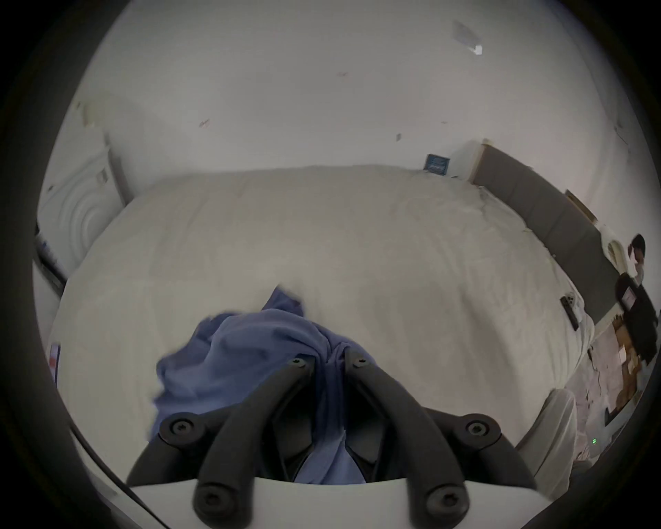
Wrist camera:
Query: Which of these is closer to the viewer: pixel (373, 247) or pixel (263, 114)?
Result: pixel (373, 247)
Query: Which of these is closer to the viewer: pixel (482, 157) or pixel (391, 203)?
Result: pixel (391, 203)
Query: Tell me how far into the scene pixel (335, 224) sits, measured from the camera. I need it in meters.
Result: 0.522
